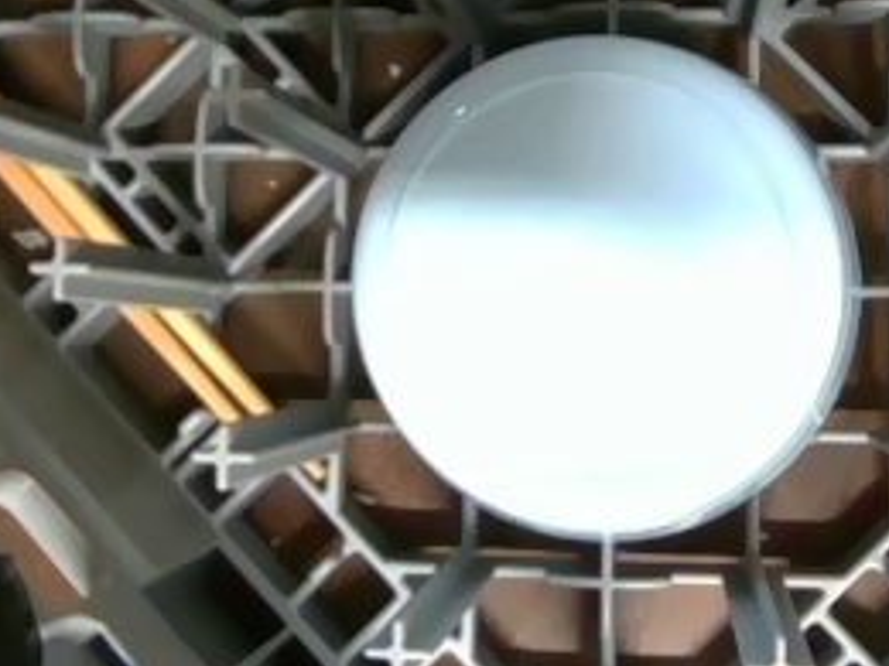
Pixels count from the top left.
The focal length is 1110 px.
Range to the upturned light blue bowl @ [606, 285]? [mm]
219 mm

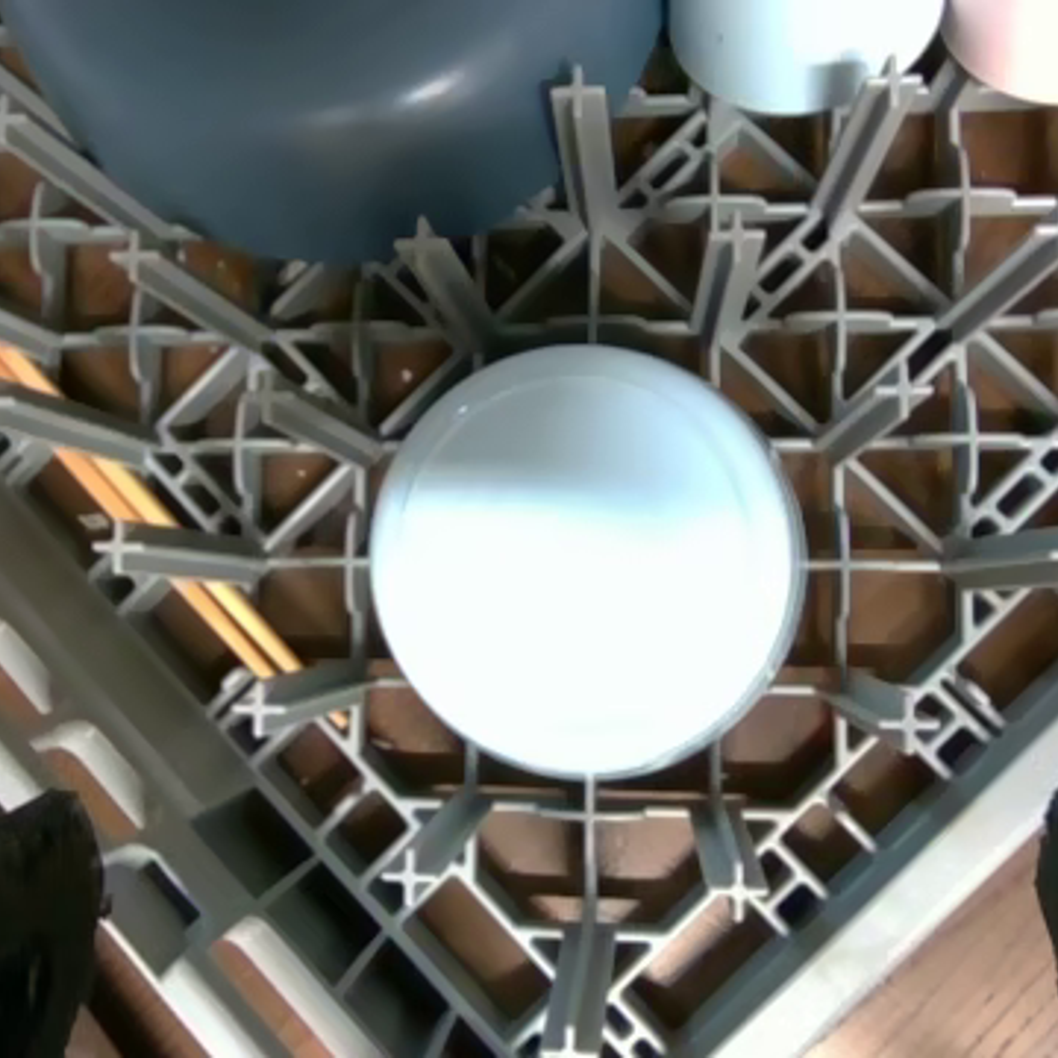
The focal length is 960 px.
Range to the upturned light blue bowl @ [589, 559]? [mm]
219 mm

